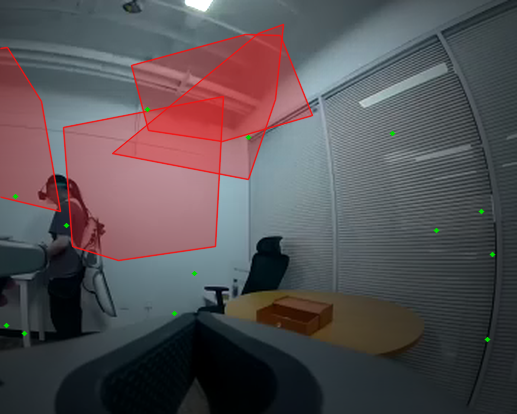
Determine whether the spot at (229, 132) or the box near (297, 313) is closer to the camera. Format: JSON {"result": "box near (297, 313)"}
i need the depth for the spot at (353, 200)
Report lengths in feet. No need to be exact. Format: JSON {"result_ft": 6}
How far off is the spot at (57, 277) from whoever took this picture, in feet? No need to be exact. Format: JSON {"result_ft": 3}
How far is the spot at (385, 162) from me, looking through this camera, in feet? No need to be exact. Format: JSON {"result_ft": 5}
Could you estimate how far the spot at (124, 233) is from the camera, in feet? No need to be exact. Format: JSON {"result_ft": 7}
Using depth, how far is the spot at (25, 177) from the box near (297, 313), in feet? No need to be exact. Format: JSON {"result_ft": 9}
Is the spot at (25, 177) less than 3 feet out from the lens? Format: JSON {"result": false}
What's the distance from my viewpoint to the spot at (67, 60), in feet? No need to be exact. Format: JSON {"result_ft": 4}
